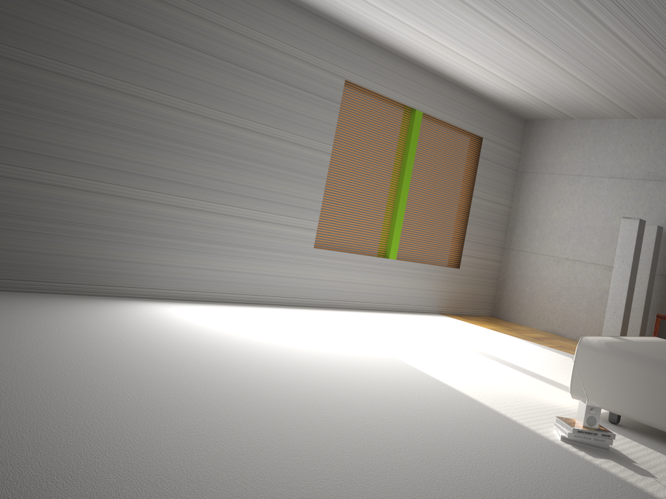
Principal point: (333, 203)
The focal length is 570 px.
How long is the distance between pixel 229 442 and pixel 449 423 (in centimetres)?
136

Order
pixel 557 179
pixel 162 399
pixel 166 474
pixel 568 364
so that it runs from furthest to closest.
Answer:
pixel 557 179, pixel 568 364, pixel 162 399, pixel 166 474

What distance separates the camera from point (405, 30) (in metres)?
6.15

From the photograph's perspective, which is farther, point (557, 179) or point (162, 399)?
point (557, 179)

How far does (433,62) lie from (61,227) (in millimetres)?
4598

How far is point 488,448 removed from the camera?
2.92m

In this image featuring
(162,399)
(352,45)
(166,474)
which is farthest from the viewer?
(352,45)

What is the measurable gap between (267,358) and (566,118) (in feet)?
21.4

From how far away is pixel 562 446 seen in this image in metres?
3.17

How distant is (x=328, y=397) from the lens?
10.7ft

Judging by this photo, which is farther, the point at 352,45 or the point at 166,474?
the point at 352,45

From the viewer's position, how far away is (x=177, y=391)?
9.52 ft

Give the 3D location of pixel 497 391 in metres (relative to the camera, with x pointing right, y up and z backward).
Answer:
(1.19, -1.36, -4.16)

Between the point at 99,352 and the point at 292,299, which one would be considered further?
the point at 292,299

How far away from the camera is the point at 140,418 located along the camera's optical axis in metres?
2.48

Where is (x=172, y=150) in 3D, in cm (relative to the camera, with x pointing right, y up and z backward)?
(-145, 48, -519)

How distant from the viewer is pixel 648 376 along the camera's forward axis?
3.66 m

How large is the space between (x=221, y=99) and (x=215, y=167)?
0.65 m

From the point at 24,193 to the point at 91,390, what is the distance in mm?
2340

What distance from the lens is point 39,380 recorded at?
2.70 metres

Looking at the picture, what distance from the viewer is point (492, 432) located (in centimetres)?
319

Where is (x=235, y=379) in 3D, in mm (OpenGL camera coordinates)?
(-554, -1006, -3278)

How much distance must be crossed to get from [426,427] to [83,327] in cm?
229
